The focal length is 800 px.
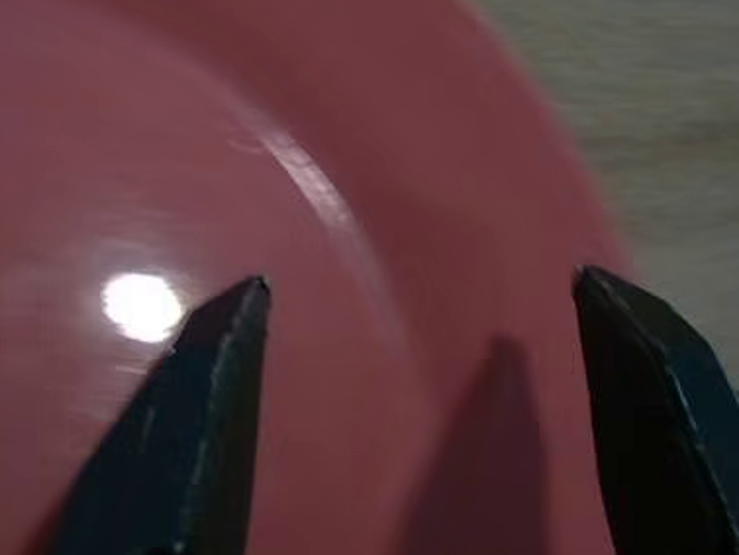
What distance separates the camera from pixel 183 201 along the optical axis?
12.2 cm

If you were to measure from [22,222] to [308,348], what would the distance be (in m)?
0.045

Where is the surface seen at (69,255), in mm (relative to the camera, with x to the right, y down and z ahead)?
(-42, -3, 111)

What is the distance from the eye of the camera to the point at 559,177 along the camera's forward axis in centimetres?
12.6

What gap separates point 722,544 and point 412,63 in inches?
3.49

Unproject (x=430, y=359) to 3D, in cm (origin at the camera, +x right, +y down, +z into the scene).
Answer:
(0.9, 1.3, 12.6)

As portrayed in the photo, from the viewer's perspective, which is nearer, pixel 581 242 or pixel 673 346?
pixel 673 346

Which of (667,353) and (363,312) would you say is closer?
(667,353)

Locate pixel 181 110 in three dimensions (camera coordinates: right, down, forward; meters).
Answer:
(-0.031, -0.027, 0.129)

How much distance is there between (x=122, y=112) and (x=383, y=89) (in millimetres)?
43

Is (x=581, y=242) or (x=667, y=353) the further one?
(x=581, y=242)

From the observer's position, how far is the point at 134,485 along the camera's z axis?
0.072m

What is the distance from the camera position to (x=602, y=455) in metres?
0.095

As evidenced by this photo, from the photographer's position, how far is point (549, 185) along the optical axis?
12.5 cm

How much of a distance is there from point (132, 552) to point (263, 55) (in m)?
0.090

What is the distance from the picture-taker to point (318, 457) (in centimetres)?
11.7

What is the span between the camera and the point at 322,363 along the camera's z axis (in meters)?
0.122

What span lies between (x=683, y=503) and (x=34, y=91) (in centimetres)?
10.5

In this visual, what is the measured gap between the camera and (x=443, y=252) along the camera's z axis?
5.05 inches

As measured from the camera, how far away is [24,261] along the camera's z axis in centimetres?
10.8

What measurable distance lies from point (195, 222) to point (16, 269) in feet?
0.086
